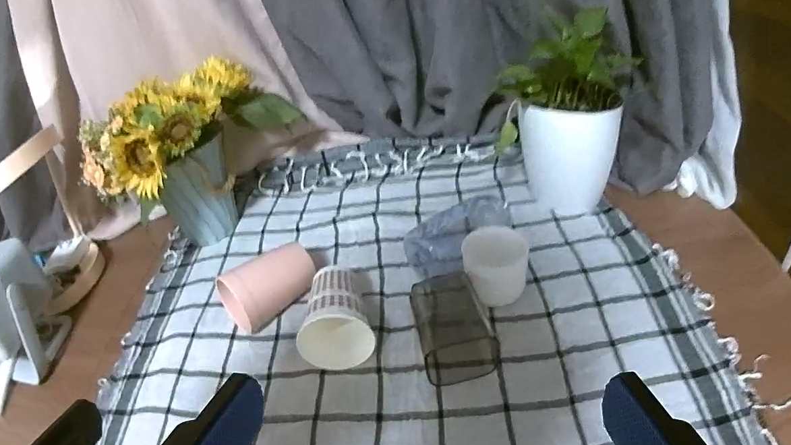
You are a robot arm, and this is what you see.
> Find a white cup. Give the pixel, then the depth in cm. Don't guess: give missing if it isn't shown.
(495,264), 39 cm
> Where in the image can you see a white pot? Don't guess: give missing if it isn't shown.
(570,152)
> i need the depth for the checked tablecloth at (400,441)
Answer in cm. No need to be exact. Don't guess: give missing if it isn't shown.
Seen from the camera, the checked tablecloth at (400,441) lies at a depth of 32 cm.
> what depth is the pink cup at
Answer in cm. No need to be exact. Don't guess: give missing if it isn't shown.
From the lens, the pink cup is about 42 cm away.
